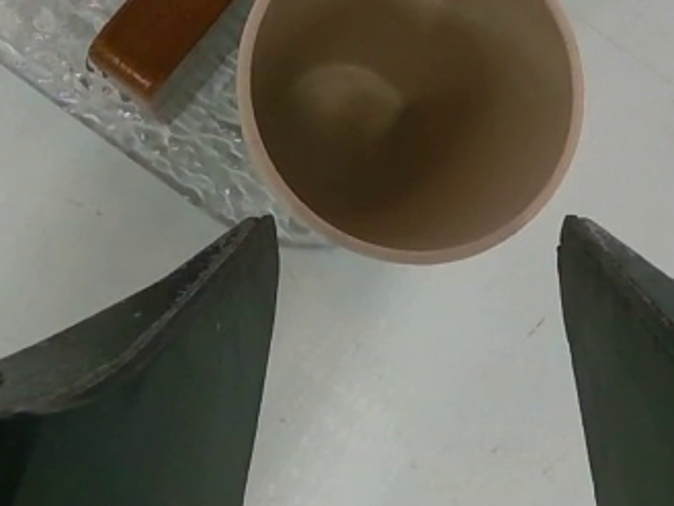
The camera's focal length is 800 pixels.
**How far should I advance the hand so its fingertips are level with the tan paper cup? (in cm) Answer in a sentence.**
I'd say 10.2 centimeters.

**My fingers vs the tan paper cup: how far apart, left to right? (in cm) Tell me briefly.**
Looks like 0.3 centimeters to the left.

